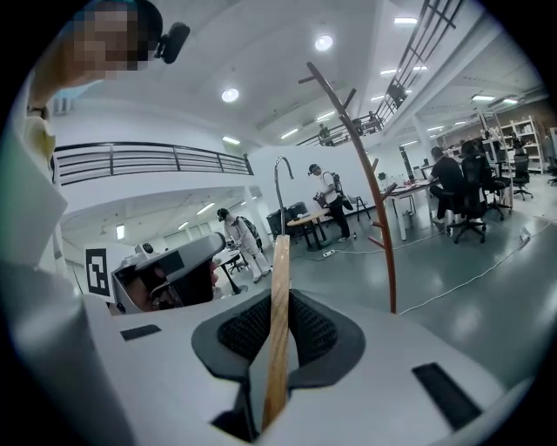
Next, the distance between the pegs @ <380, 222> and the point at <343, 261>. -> Roughly 1.84 metres
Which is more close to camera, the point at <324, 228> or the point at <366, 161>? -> The point at <366, 161>
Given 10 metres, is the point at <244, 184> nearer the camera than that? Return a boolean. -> True
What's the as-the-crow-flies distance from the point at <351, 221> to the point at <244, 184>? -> Roughly 3.96 metres
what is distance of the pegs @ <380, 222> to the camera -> Roughly 0.47 metres
